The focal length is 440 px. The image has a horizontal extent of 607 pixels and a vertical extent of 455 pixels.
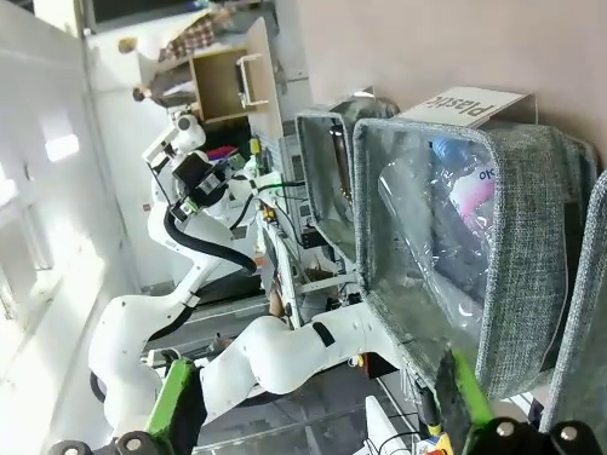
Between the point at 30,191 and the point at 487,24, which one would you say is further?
the point at 30,191

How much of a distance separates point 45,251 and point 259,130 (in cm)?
194.1

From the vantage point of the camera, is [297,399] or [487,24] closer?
[487,24]

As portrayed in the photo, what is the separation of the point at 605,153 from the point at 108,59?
5.083 meters

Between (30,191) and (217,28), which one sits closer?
(30,191)

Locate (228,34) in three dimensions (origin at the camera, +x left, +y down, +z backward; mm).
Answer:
(772, -1997, -4184)

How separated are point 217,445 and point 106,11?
15.231 feet

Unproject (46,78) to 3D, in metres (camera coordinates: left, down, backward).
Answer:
(2.407, -1.428, -3.466)

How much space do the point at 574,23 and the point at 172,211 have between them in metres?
0.647

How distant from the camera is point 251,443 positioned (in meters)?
3.378

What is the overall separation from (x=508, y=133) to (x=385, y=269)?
1.038 feet

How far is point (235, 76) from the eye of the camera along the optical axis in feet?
7.884

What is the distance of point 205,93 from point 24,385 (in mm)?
2081

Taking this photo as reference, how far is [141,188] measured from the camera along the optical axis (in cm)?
484.4

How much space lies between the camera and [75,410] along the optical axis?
2.654m

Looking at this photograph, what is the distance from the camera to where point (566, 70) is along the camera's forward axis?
26.9 centimetres

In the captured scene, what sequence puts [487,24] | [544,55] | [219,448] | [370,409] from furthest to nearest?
[219,448]
[370,409]
[487,24]
[544,55]

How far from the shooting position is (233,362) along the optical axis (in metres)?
0.867

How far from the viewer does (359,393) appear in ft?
11.967

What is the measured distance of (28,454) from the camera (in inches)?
75.49

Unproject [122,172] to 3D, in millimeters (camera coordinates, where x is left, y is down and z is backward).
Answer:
(2083, -650, -4753)

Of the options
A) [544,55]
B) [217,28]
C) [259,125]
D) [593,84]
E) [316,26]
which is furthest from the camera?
[217,28]

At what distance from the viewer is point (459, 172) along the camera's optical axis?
17.06 inches
